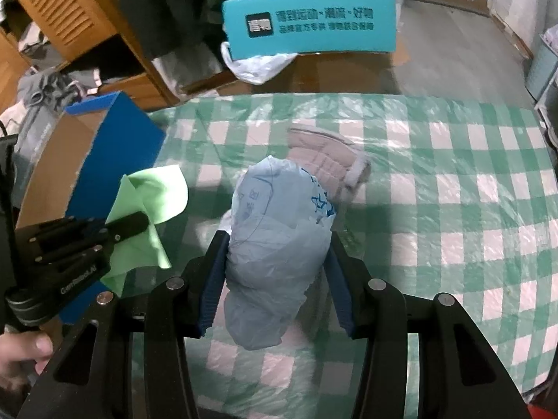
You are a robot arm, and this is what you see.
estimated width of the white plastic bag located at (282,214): 4.1cm
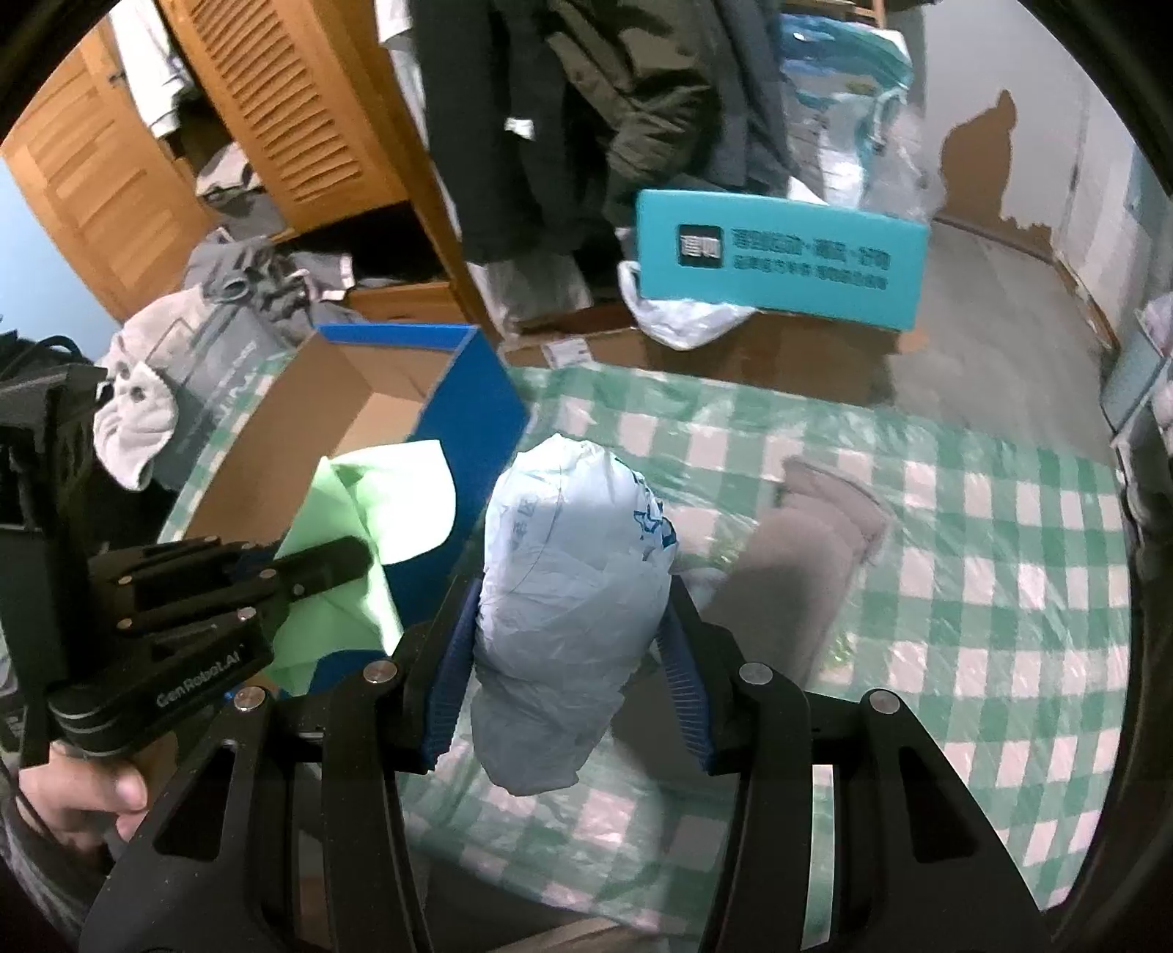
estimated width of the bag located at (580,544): 4.2cm
